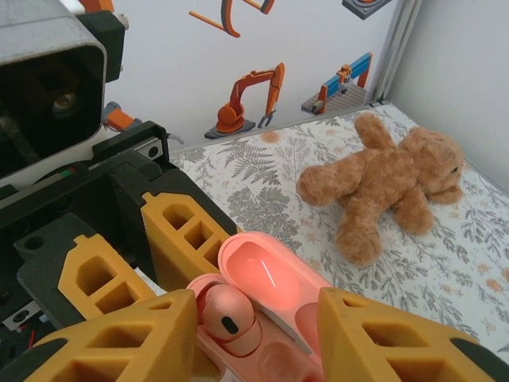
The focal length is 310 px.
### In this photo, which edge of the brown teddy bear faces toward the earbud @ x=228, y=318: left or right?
left

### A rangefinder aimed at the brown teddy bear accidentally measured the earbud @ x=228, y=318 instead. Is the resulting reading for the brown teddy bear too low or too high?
too low

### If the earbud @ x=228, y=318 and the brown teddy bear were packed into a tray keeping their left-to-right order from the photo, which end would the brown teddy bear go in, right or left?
right

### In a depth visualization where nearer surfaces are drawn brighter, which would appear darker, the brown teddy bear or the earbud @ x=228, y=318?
the brown teddy bear

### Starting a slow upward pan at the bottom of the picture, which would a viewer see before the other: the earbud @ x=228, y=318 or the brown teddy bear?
the earbud

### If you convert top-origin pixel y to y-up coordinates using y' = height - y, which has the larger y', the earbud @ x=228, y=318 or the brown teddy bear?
the brown teddy bear

